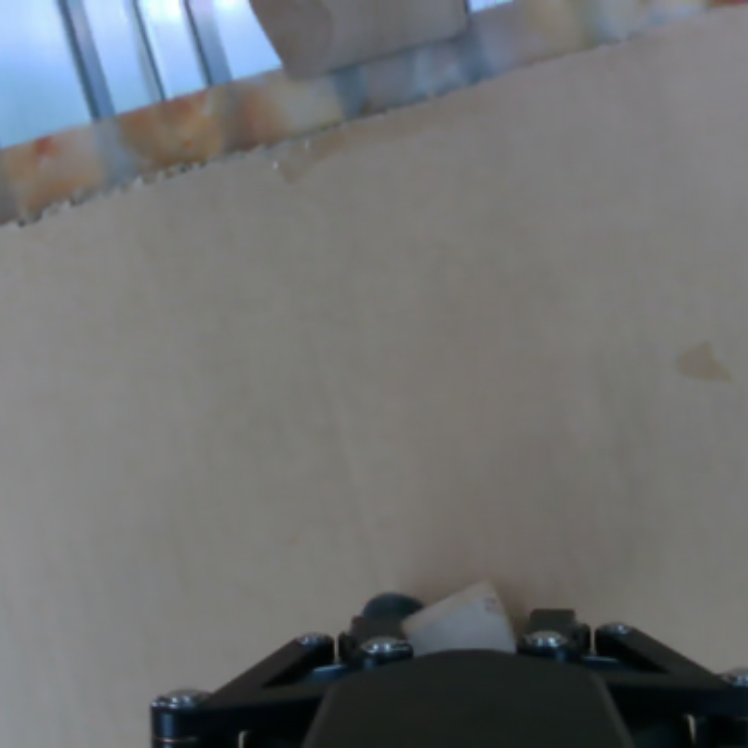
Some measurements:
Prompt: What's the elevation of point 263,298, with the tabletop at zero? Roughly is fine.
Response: 0 cm.

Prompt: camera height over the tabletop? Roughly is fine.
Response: 29 cm.

